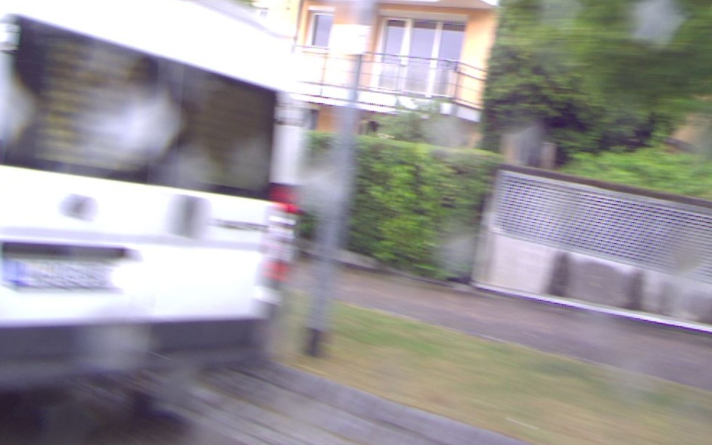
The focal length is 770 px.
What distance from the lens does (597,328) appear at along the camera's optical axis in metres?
9.30

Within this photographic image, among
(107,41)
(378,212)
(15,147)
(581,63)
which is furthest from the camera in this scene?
(378,212)

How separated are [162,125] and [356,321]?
11.2 feet

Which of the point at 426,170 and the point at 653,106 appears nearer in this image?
the point at 653,106

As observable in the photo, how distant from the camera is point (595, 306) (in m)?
10.1

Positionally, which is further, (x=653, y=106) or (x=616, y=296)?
(x=616, y=296)

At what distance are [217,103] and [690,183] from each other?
7681mm

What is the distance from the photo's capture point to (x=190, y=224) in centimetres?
444

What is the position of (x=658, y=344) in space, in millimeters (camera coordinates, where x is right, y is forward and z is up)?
(3513, 8501, -1374)

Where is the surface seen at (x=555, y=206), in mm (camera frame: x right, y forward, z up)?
(2815, 10533, 217)

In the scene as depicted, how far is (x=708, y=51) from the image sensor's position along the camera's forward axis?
479 centimetres

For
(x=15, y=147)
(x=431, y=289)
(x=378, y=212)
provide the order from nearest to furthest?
1. (x=15, y=147)
2. (x=431, y=289)
3. (x=378, y=212)

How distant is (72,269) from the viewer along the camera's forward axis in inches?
161

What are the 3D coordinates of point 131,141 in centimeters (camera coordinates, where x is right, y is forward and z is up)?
(-114, 427, 41)

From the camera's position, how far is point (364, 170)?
1230cm

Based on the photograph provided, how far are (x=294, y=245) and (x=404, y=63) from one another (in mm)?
16941

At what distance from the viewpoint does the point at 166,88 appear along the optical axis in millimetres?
4277

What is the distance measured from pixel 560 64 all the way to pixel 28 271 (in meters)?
3.58

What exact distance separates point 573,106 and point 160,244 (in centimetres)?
875

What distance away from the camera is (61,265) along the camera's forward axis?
13.4 feet

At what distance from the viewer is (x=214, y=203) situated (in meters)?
4.62

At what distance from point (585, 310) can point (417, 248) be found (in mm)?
2776

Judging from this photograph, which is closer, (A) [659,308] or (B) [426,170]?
(A) [659,308]
